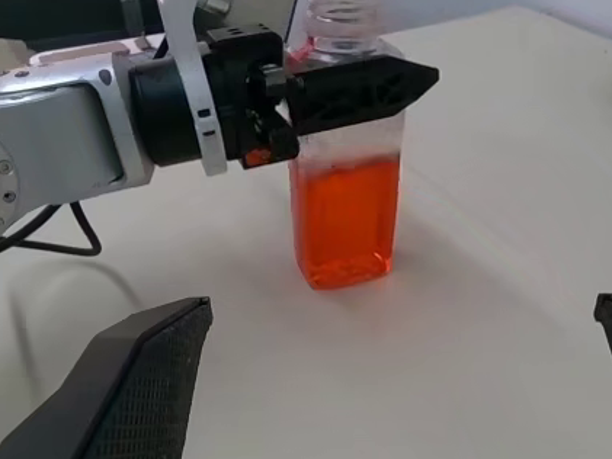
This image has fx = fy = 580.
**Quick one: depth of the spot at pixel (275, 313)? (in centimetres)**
32.4 cm.

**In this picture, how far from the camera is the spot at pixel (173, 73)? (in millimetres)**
259 mm.

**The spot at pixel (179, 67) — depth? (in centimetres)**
25.3 cm.

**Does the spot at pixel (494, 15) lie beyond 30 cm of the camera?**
Yes.

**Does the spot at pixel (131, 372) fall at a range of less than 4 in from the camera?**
Yes.

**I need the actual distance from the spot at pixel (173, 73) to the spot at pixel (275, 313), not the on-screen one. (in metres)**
0.138 m.

